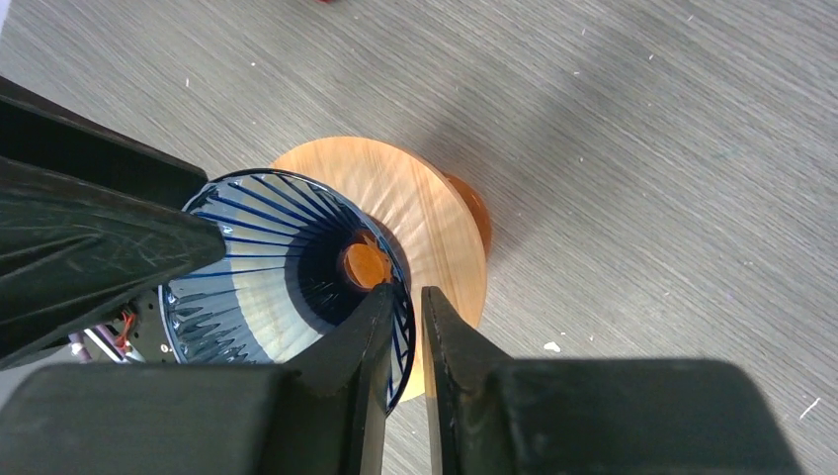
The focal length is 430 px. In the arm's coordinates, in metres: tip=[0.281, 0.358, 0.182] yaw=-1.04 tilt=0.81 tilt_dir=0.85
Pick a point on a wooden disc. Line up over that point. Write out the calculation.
Wooden disc: at (382, 177)
Where the gripper would land: (480, 243)
Gap right in the picture ≈ -0.019 m
Gap up in the picture ≈ 0.041 m
Picture right, in the arm's axes = (cos(yaw), sin(yaw)) = (cos(-1.04), sin(-1.04)) = (0.506, -0.862)
Picture up, in the arm's axes = (-sin(yaw), cos(yaw)) = (0.862, 0.506)
Move = gap right × picture right + gap up × picture up = -0.019 × (0.506, -0.862) + 0.041 × (0.862, 0.506) = (0.026, 0.037) m
Goal = tip + move = (0.281, 0.358) + (0.026, 0.037) = (0.307, 0.395) m
Length of the move = √(0.026² + 0.037²) = 0.045 m
Lined up before moving (within 0.02 m)? 0.045 ≥ 0.02, so no
